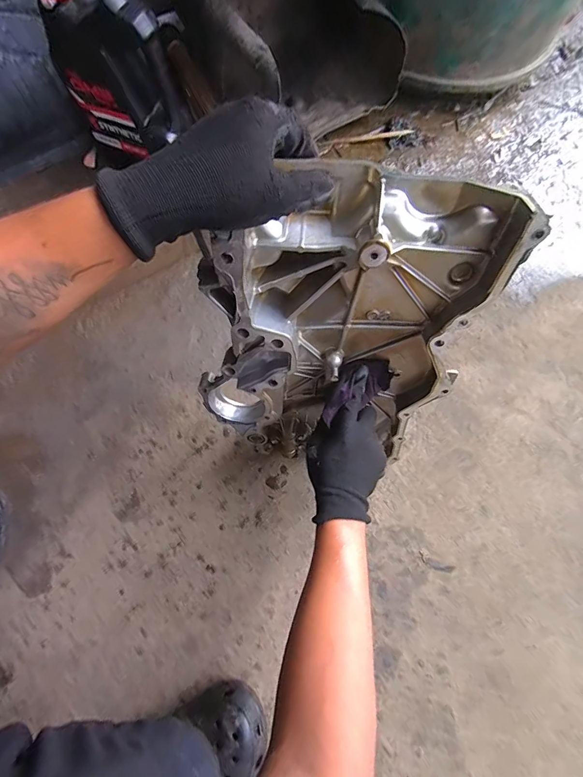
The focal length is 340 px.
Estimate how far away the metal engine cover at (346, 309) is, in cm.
40.4
